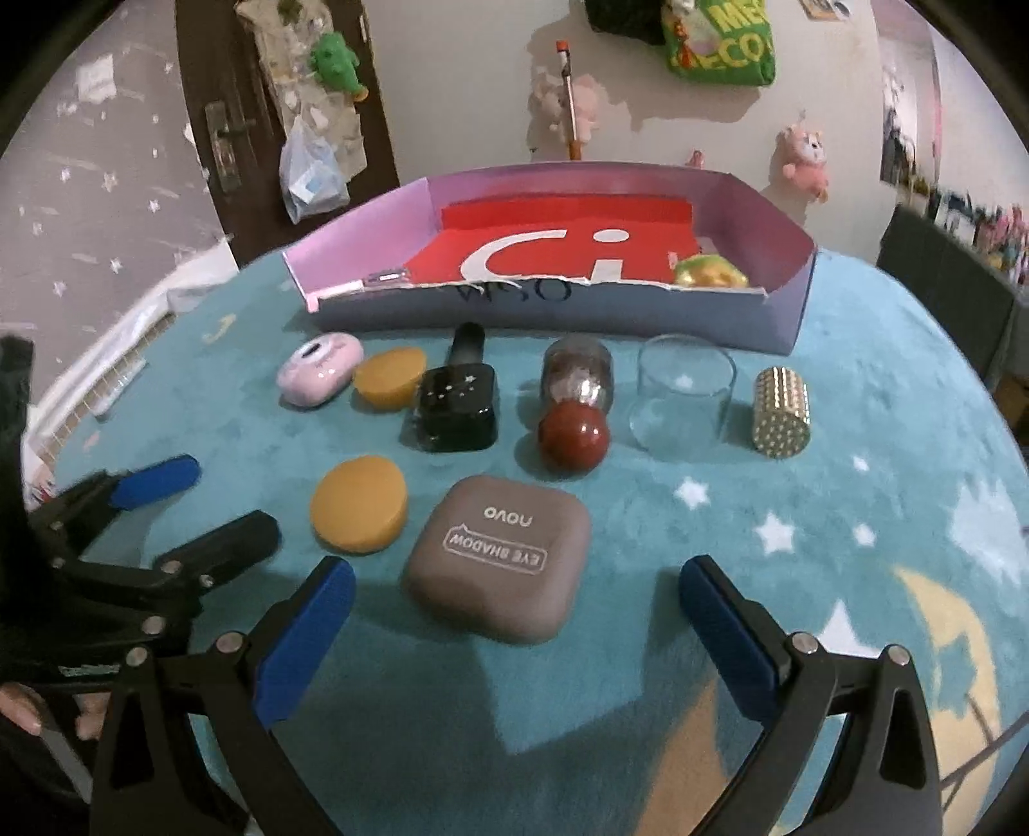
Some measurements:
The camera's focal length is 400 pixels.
Measured from the camera, the closer of the gold studded cylinder and the brown compact case is the brown compact case.
The width across the dark red ball works out to 2.5 cm.
The actual distance between the dark red ball located at (573, 433) and the brown compact case located at (498, 558) is close to 5.0 cm.
